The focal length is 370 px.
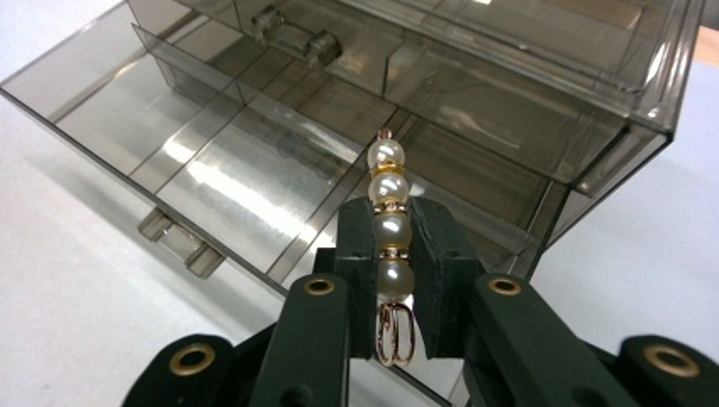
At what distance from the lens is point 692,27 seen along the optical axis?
4.49 inches

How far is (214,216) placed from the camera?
0.192m

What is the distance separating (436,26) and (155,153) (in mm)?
176

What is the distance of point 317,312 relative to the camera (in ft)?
0.203

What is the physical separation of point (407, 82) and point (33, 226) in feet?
0.653

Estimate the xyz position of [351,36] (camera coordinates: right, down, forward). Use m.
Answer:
(-0.002, -0.057, 0.126)

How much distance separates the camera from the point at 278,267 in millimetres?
179

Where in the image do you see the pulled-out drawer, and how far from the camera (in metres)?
(211, 160), 0.211 metres

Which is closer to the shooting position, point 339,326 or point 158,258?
point 339,326

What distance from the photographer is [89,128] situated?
22.0cm

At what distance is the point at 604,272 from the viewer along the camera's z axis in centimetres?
18.2

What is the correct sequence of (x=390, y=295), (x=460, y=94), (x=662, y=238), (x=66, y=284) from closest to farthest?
1. (x=390, y=295)
2. (x=460, y=94)
3. (x=66, y=284)
4. (x=662, y=238)

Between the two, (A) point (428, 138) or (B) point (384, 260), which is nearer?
(B) point (384, 260)

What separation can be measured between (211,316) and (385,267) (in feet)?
0.361

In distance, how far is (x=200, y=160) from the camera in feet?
0.691

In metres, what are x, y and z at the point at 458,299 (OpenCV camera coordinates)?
(0.020, 0.019, 0.074)

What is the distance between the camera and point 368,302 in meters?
0.075
